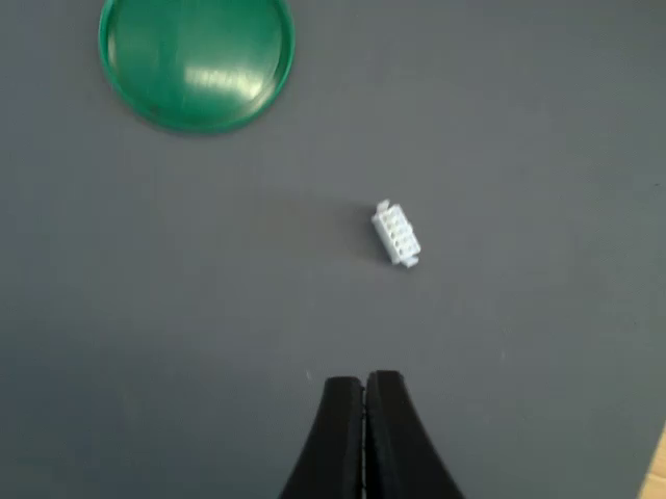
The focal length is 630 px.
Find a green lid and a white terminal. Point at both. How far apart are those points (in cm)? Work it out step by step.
Green lid: at (198, 64), depth ≈ 29.4 cm
White terminal: at (391, 224), depth ≈ 28.3 cm
Offset across the image ≈ 11.6 cm
Depth offset = 29.4 − 28.3 = 1.1 cm
Distance = √(offset across the image² + depth offset²) = √(11.6² + 1.1²) = 11.7 cm
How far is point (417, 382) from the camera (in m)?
0.299
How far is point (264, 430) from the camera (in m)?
0.296
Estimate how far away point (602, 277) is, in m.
0.303
